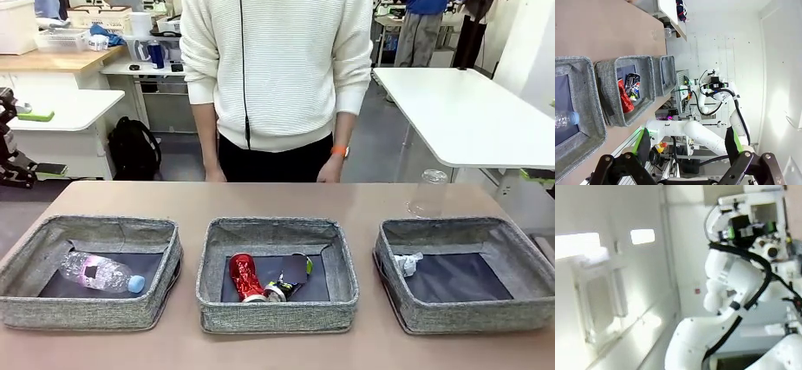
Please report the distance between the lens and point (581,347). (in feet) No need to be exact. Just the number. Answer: 9
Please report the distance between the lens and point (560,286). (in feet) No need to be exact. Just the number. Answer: 8
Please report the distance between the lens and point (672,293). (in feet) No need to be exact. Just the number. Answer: 20
